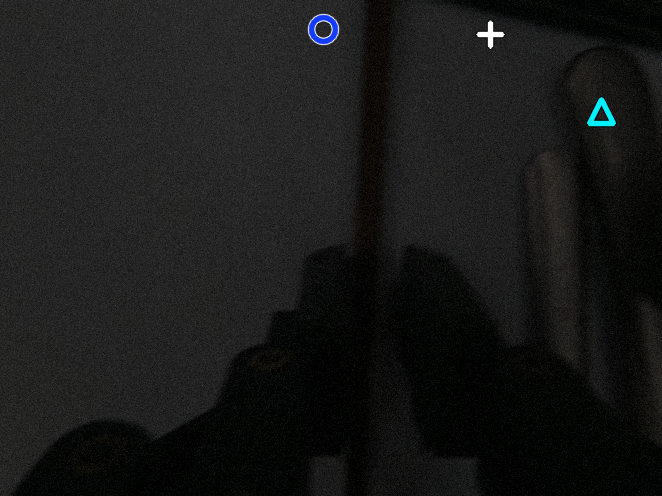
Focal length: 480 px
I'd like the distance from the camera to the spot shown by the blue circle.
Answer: About 10.6 centimetres
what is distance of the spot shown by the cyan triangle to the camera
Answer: About 10.1 centimetres
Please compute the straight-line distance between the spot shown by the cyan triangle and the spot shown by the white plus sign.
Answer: About 2.9 centimetres
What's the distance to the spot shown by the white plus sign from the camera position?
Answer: About 10.6 centimetres
